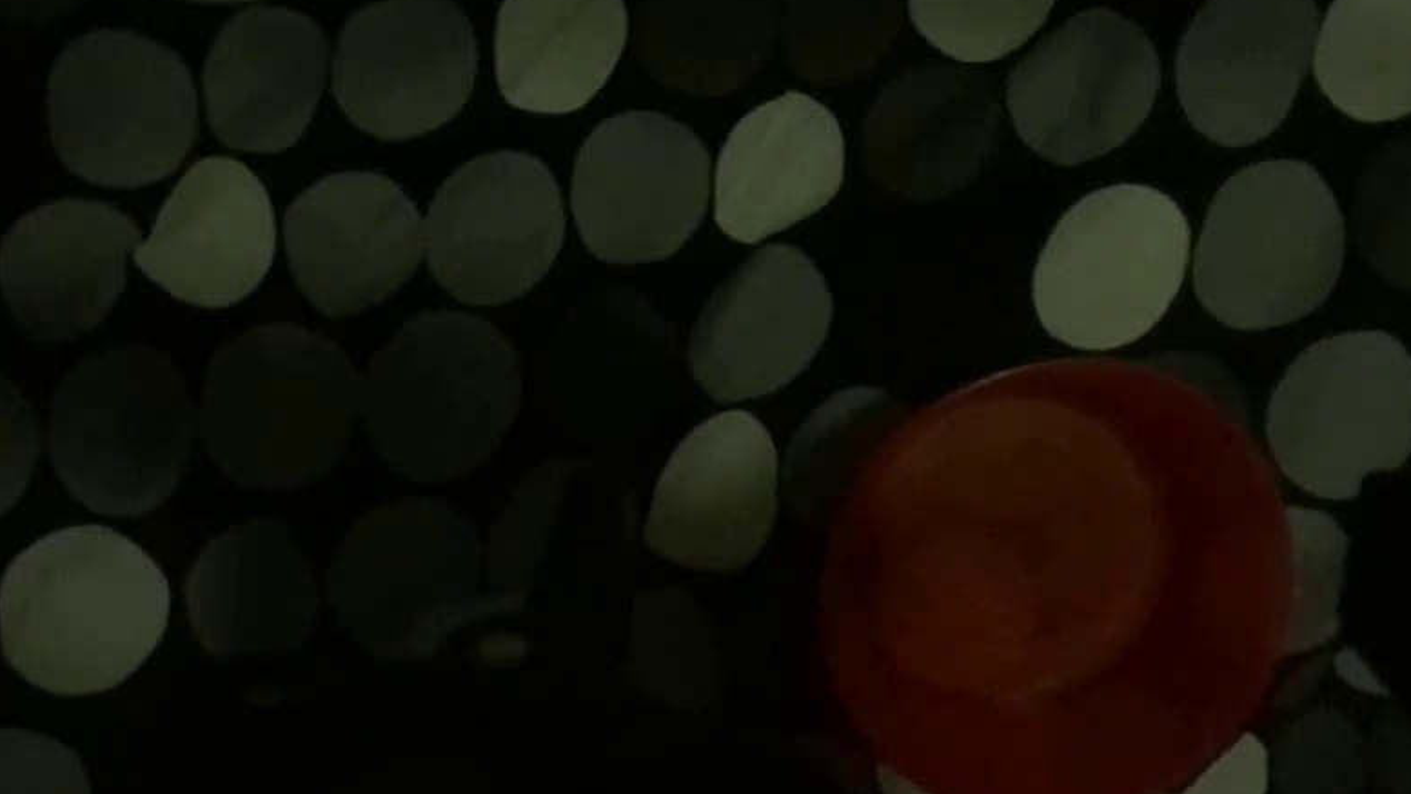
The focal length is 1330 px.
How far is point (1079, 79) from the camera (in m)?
0.356
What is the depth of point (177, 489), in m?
0.370
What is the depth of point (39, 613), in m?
0.373
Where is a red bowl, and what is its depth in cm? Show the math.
Position in the image: (1057, 589)
Opposite edges: (822, 599), (1292, 581)
Apparent span = sqrt((1292 - 822)**2 + (599 - 581)**2) = 470 px
Physical span ~ 12.0 cm
Depth = focal length * physical span / apparent span = 1330 * 12.0 / 470 = 34.0 cm
